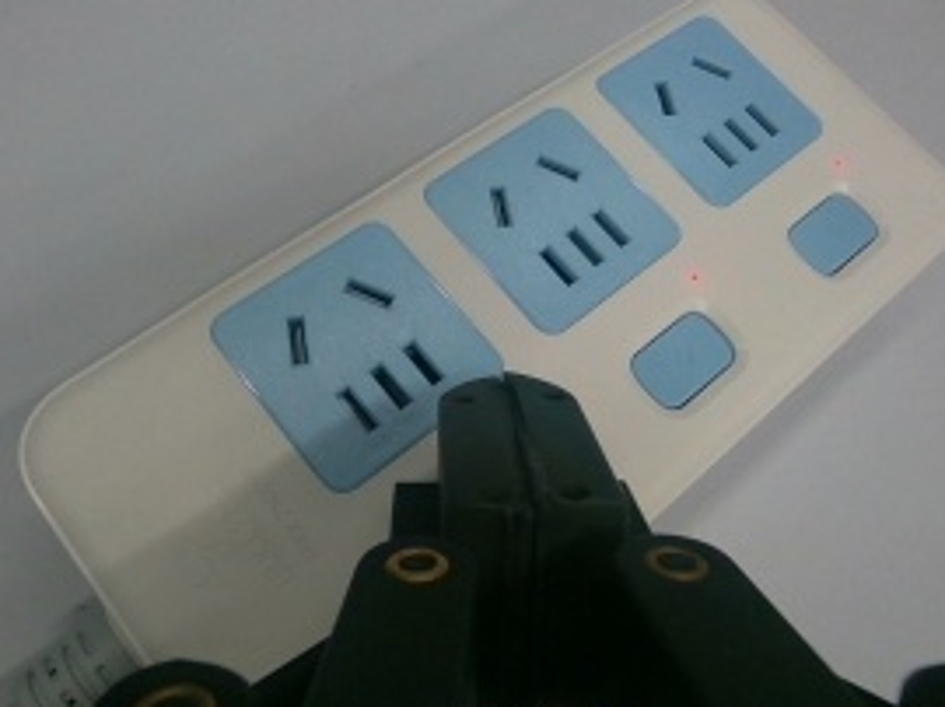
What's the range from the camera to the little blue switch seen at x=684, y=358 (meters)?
Approx. 0.124 m.
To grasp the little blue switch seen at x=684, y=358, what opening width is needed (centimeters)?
Approx. 1.1 cm.
